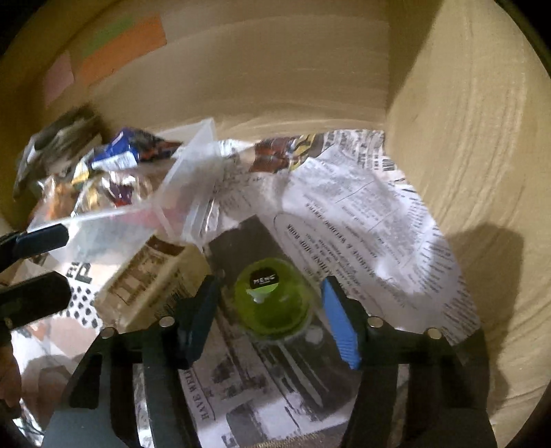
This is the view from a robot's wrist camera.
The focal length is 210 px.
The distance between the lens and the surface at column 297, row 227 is 0.19 metres.
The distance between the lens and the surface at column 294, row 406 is 0.08 metres.
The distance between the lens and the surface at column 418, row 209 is 0.18 metres.
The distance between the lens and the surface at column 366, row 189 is 0.22 metres.
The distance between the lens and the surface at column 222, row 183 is 0.25 metres.
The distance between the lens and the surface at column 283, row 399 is 0.09 metres.
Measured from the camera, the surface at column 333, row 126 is 0.28 metres away.
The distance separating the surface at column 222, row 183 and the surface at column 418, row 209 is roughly 0.23 metres.
